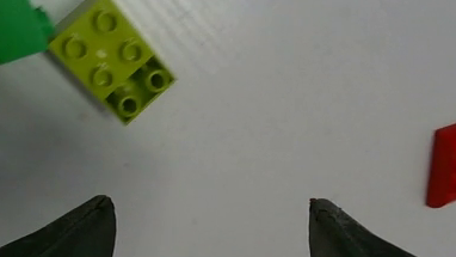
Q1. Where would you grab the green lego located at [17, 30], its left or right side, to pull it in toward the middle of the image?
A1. right

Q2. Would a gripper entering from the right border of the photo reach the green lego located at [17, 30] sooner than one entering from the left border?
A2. no

